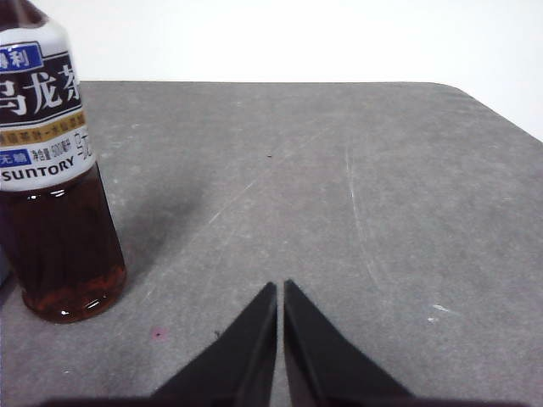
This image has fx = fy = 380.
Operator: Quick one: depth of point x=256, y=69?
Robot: Maybe 664mm.
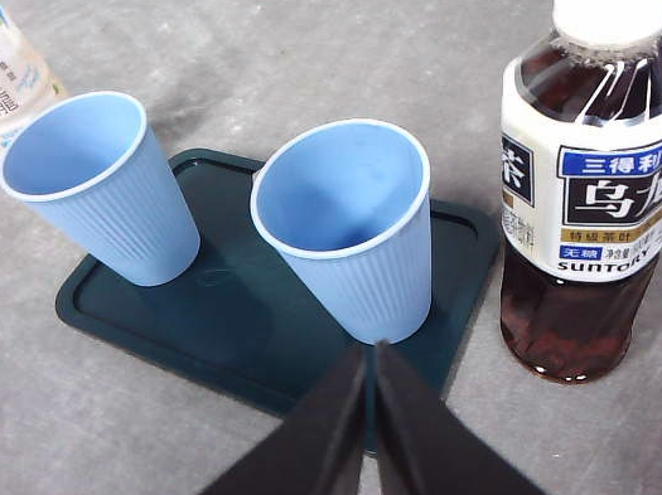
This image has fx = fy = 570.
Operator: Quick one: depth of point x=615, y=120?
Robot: Maybe 153mm.
